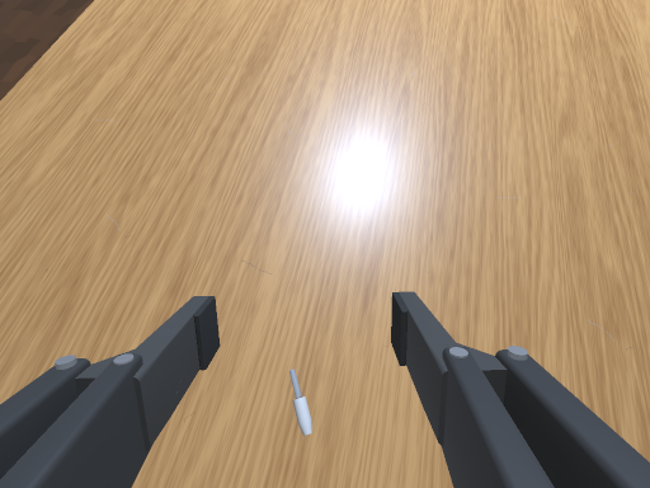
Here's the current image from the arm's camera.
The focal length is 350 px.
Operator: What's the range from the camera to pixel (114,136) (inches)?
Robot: Looks like 12.7 inches.
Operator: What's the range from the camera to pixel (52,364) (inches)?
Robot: Looks like 9.1 inches.
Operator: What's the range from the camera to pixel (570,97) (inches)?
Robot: Looks like 13.9 inches.
